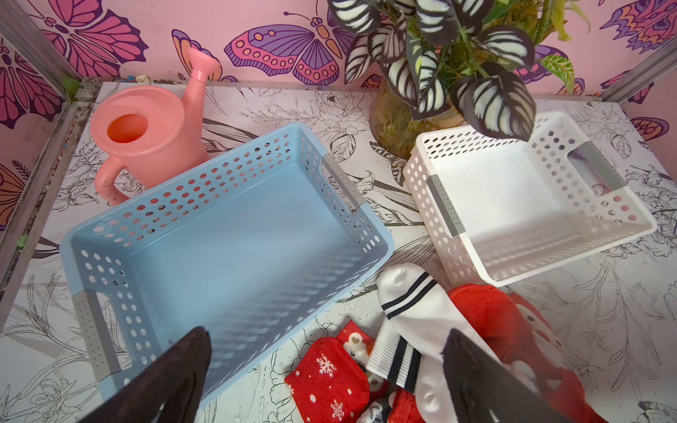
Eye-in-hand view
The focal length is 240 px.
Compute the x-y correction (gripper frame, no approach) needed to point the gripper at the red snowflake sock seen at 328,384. 0.1 centimetres to the right, 19.5 centimetres down.
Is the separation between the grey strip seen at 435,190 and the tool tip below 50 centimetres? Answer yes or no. Yes.
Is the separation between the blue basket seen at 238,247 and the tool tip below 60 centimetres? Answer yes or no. Yes.
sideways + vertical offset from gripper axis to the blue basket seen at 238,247 12.4 centimetres to the left, 11.1 centimetres down.
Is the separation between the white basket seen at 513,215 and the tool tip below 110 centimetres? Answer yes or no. Yes.
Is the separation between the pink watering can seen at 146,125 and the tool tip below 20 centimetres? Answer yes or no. No.
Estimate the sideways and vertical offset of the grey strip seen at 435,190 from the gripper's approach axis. 14.4 centimetres to the right, 3.5 centimetres down.
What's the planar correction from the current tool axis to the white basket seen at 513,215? 32.1 centimetres to the right, 10.7 centimetres down.
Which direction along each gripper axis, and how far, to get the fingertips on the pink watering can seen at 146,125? 20.5 centimetres to the left, 4.3 centimetres up, 22.0 centimetres forward.
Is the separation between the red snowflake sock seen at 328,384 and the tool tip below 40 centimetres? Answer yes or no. Yes.
